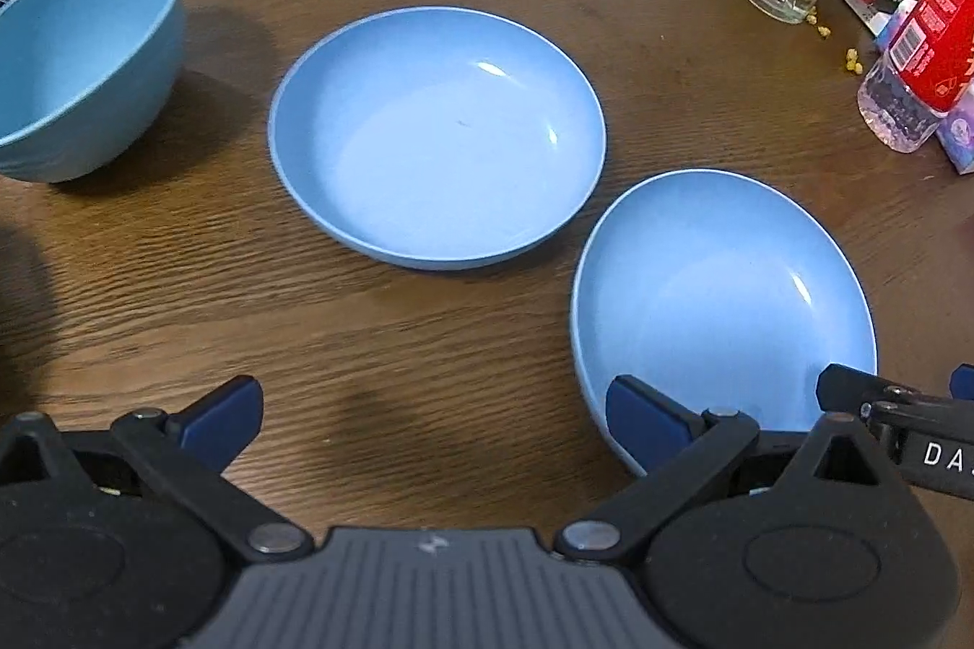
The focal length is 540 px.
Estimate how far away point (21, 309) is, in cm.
21.4
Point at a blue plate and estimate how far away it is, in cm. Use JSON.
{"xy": [436, 138], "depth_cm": 25.8}
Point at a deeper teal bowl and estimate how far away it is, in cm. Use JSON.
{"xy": [71, 71], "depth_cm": 26.7}
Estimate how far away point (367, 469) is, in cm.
19.0
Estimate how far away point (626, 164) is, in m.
0.258
